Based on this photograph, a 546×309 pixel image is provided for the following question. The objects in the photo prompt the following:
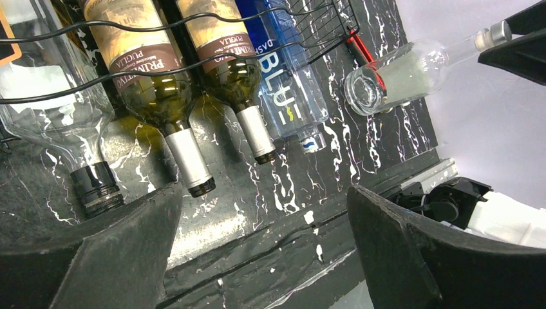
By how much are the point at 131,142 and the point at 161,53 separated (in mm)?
110

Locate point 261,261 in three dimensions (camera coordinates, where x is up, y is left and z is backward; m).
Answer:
(-0.143, 0.009, -0.380)

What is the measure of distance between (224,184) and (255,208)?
0.058m

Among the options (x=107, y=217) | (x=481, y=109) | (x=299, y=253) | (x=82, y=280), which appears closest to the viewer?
(x=82, y=280)

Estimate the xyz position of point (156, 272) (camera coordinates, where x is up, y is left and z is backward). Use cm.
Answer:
(-4.9, 4.7, -11.7)

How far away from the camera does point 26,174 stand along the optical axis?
0.255 meters

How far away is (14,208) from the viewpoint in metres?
0.246

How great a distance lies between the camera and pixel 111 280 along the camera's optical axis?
8.4 centimetres

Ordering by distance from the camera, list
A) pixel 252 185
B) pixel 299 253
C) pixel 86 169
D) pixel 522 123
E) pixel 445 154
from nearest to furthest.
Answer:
pixel 86 169, pixel 252 185, pixel 299 253, pixel 522 123, pixel 445 154

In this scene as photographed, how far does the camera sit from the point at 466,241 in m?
0.074

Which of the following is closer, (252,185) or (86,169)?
(86,169)

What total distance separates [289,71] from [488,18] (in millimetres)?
548

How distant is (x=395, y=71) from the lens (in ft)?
1.514

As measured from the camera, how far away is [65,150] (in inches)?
8.88

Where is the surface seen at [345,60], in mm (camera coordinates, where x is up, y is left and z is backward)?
(191, -154, -550)

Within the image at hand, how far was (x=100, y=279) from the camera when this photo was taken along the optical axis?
7.8 centimetres

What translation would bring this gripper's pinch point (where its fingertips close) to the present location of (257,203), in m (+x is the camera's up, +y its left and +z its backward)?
(-0.046, 0.012, -0.237)

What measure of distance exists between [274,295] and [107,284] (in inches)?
13.31

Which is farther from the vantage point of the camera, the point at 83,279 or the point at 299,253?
the point at 299,253

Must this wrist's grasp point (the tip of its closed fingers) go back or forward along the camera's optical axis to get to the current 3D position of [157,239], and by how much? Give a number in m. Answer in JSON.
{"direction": "back", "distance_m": 0.032}

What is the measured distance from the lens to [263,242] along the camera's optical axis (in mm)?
387

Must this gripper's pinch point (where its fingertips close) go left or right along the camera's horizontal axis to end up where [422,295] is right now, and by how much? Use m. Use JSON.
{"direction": "right", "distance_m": 0.046}

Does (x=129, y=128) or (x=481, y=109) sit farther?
(x=481, y=109)

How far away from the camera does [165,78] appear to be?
263 mm

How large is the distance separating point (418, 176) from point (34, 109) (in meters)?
0.687

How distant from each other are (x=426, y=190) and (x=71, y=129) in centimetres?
68.3

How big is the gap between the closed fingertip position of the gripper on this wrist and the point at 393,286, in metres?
0.076
